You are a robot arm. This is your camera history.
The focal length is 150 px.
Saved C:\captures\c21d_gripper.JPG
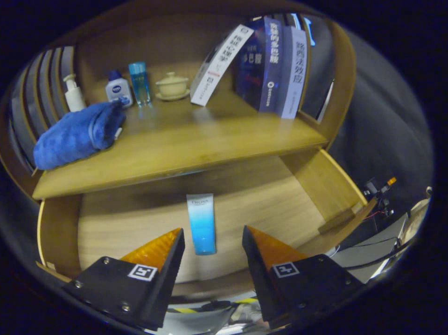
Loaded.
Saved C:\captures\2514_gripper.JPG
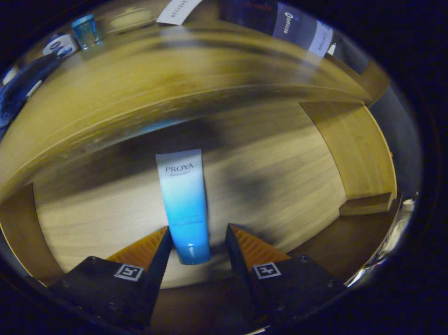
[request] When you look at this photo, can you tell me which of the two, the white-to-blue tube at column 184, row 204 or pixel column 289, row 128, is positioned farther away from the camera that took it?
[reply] pixel column 289, row 128
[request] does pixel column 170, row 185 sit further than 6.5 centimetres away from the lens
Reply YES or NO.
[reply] YES.
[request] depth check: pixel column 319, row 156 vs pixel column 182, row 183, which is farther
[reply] pixel column 319, row 156
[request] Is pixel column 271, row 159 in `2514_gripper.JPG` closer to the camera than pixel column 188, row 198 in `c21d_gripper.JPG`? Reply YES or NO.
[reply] YES.
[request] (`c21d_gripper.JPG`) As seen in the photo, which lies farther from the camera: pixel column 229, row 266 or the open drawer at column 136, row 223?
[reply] open drawer at column 136, row 223
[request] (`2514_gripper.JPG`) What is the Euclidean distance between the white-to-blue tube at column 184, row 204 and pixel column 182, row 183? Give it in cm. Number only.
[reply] 2.4
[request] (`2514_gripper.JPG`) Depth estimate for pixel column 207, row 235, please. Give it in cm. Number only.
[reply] 13.5
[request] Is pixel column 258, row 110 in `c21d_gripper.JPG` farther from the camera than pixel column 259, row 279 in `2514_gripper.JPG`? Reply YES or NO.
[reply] YES.
